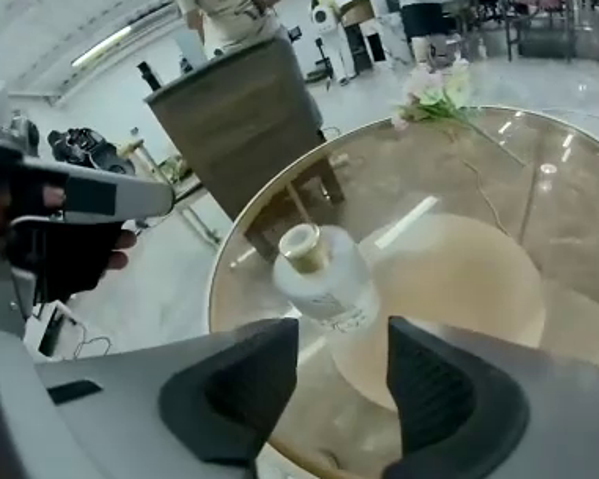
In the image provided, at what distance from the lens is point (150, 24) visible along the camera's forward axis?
9.867ft

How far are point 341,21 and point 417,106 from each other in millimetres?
4178

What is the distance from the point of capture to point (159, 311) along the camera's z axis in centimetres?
124.9

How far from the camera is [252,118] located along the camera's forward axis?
0.746 meters

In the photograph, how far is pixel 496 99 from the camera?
3.506 feet

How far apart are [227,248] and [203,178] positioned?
1.667 feet

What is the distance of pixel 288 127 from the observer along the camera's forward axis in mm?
812

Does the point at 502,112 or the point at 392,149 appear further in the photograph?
the point at 392,149

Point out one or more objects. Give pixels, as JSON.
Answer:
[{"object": "container", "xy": [316, 274]}]

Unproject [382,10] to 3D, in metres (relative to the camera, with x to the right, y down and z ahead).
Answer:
(1.157, -3.546, 2.496)

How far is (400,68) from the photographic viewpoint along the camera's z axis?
8.308 ft

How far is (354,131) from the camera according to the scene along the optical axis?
1.563 ft

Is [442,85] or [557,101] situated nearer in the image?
[442,85]

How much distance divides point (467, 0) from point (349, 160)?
9.904 ft

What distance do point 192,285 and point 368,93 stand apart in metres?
2.472

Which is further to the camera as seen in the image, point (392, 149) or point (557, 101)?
point (557, 101)

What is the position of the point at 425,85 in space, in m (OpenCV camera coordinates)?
(0.214, -0.268, 0.321)

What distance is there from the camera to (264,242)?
0.454 m
